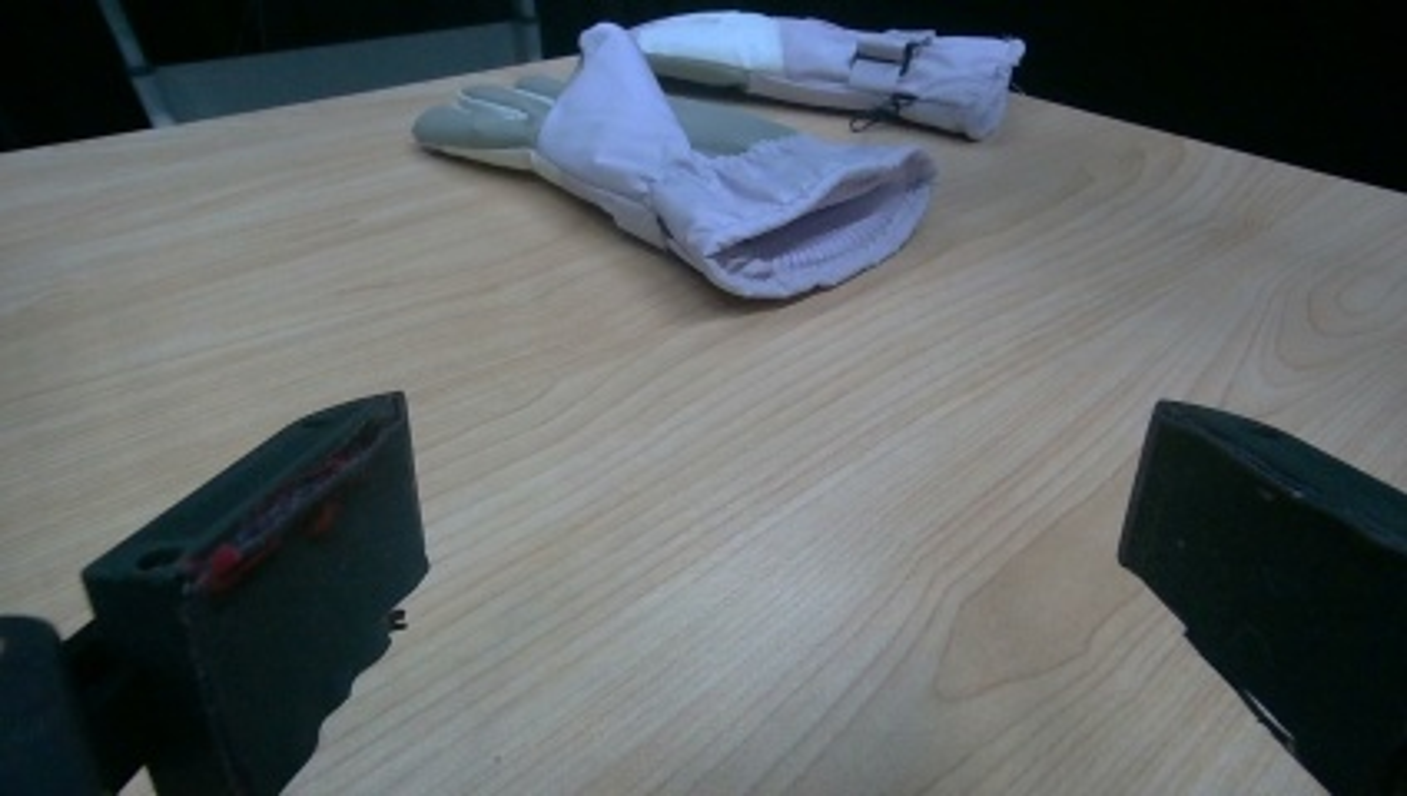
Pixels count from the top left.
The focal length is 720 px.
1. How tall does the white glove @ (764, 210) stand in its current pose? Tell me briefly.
I'd say 5.0cm.
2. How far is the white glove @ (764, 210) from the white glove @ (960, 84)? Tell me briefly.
About 19.6cm.
